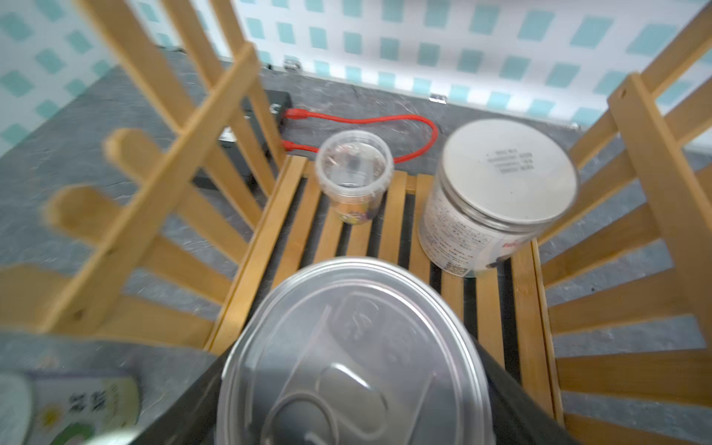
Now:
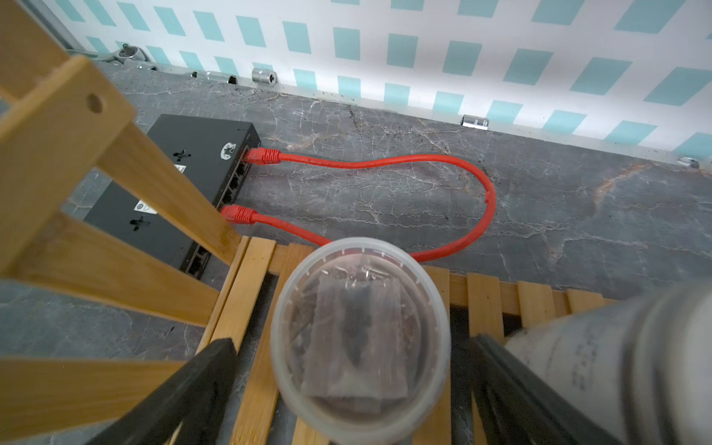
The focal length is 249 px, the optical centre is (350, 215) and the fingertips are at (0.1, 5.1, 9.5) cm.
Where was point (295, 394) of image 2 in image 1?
[328, 180]
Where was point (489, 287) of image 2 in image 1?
[428, 181]
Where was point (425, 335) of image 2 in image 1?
[383, 166]
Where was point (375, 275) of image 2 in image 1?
[363, 149]
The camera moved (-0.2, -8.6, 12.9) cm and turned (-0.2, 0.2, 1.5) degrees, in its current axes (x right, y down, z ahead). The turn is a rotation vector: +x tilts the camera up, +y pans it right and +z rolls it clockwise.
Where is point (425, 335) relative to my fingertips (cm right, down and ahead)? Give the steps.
Match in image 1: (383, 166)
Lens distortion: small, but non-square pixels can throw off triangulation
Depth by eye ≈ 9.7 cm
Right of the camera ≈ 2.9 cm
Down from the camera ≈ 4.4 cm
From the fingertips = (right, down, depth) - fingertips = (2.9, 4.4, 9.7) - (0.1, 5.1, 9.5) = (2.8, -0.7, 0.2) cm
Between the fingers? maybe
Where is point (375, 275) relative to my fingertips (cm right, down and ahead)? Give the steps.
Match in image 1: (363, 149)
Lens distortion: small, but non-square pixels can throw off triangulation
Depth by eye ≈ 10.9 cm
Right of the camera ≈ 1.1 cm
Down from the camera ≈ 2.4 cm
From the fingertips = (right, down, depth) - fingertips = (1.1, 2.4, 10.9) - (0.1, 5.1, 9.5) = (1.0, -2.7, 1.4) cm
Between the fingers? no
